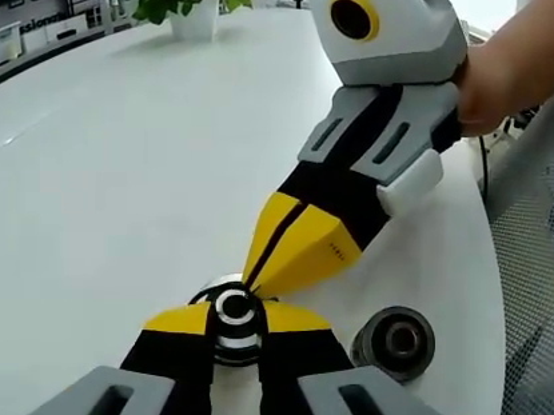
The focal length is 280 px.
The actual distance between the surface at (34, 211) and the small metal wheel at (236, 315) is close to 20.0 cm.
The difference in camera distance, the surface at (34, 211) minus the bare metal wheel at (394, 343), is 6.2 cm.
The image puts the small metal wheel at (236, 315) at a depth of 13.0 cm.
